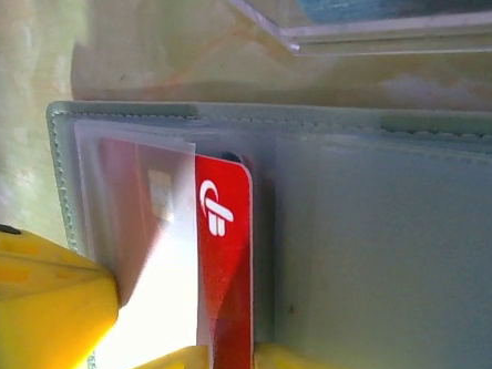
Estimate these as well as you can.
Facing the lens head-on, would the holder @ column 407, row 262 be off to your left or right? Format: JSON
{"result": "left"}
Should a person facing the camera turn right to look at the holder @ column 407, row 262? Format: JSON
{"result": "no"}
